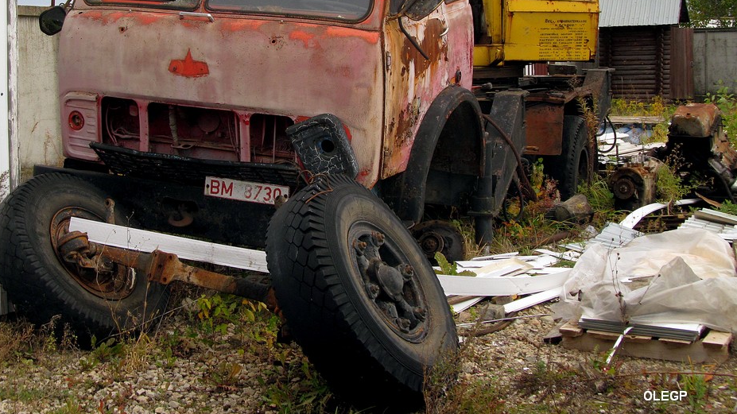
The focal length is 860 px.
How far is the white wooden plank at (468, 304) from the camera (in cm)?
533.2
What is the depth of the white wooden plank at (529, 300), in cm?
528.9
